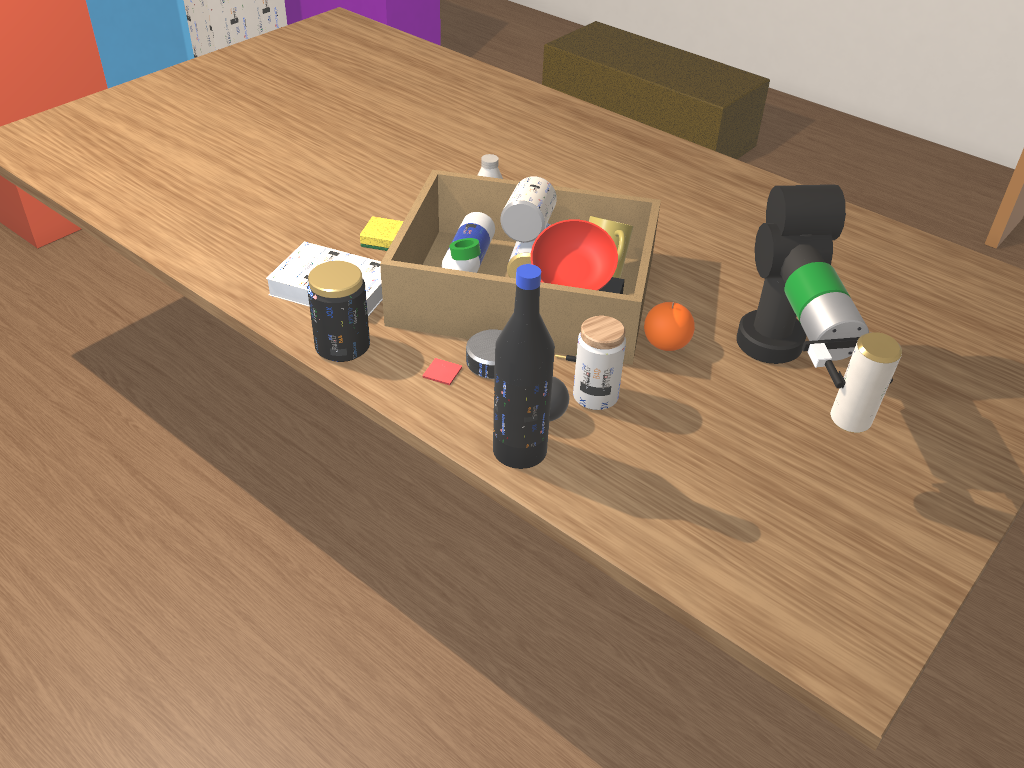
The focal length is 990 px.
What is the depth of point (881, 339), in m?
1.196
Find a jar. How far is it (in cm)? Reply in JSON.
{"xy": [599, 362], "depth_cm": 137.9}
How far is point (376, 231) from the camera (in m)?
1.742
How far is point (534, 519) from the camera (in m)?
1.302
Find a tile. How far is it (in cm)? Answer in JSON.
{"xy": [442, 371], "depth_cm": 149.5}
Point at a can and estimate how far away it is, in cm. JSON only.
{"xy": [528, 209], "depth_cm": 158.3}
